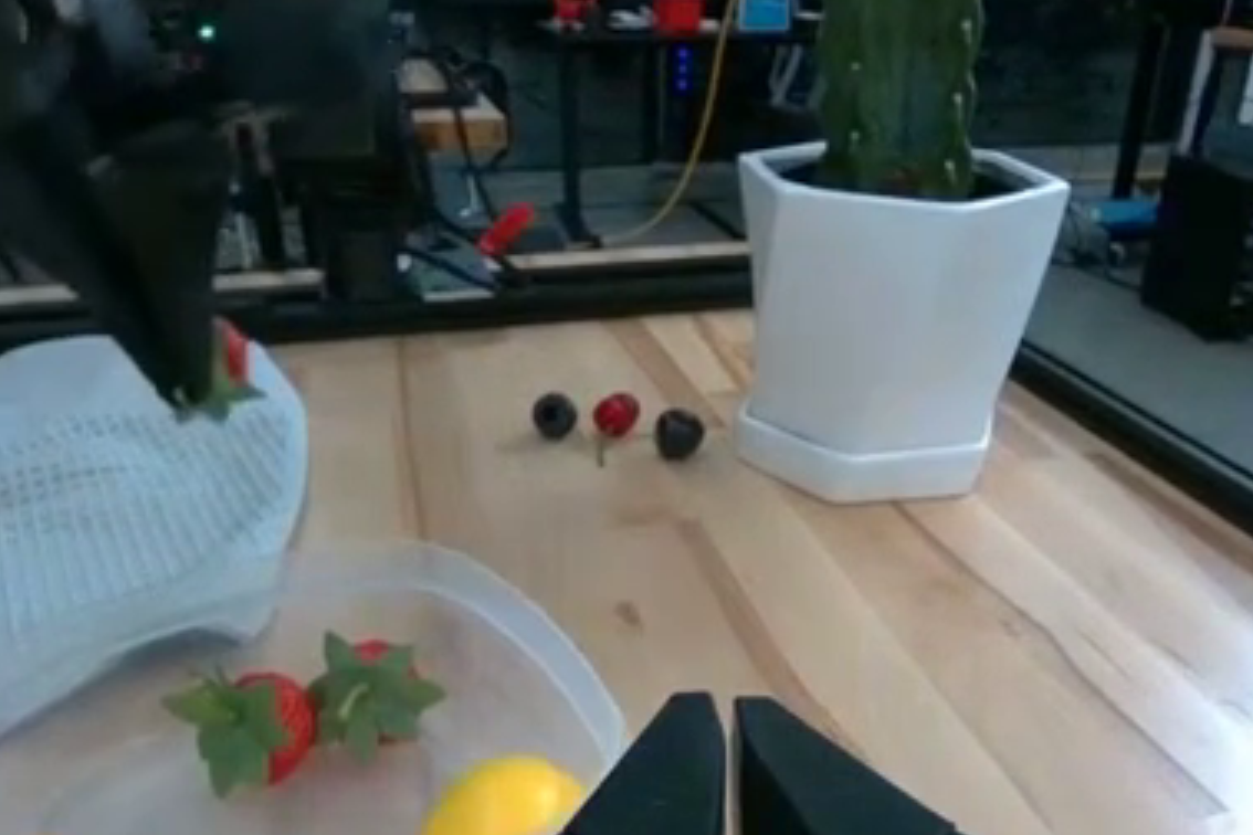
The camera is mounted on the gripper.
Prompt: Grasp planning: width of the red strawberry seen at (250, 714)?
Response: 0.033 metres.

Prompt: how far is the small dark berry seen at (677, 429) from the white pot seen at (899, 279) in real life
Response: 0.130 metres.

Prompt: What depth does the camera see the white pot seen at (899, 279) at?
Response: 0.423 metres.

